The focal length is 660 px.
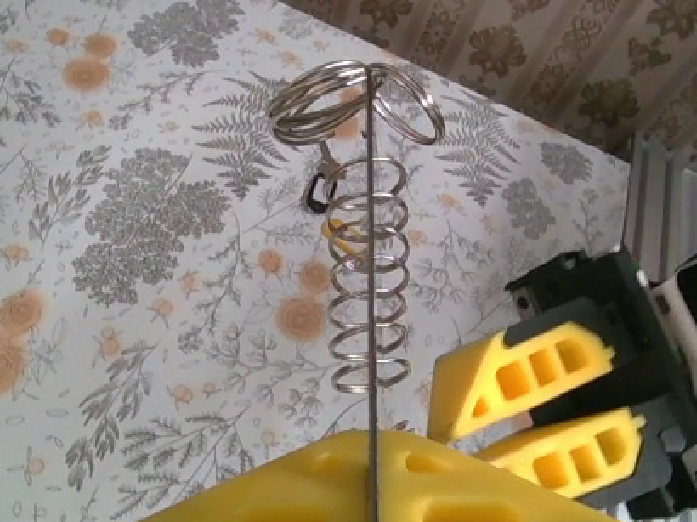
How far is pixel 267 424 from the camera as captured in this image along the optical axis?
47.9 cm

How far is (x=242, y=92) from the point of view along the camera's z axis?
63.7 cm

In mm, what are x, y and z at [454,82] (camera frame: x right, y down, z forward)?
(130, -218, 793)

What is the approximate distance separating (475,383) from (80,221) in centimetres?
40.9

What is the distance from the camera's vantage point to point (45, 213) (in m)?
0.52

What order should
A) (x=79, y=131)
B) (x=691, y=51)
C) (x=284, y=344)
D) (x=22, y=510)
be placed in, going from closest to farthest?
(x=22, y=510), (x=284, y=344), (x=79, y=131), (x=691, y=51)

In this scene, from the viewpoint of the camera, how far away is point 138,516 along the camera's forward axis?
1.408 feet

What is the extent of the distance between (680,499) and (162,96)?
52.9 cm

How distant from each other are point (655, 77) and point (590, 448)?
0.60 m

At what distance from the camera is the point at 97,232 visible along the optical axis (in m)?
0.52

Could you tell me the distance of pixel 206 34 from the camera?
66.6 cm

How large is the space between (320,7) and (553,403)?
2.093 feet

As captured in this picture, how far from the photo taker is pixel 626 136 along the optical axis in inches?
30.10

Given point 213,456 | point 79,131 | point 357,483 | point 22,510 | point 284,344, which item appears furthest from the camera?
point 79,131

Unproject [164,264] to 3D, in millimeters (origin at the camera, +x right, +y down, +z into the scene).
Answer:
(-144, 2, 523)

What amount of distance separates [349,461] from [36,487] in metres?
0.41

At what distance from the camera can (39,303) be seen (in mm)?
483

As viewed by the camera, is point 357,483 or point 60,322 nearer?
point 357,483

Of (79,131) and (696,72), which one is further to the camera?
(696,72)

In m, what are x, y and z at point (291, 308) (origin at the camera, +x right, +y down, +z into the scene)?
(-0.045, 0.037, 0.530)

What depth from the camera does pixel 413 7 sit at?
28.79 inches

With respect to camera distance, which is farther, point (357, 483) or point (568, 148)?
point (568, 148)

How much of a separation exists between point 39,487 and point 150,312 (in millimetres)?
136
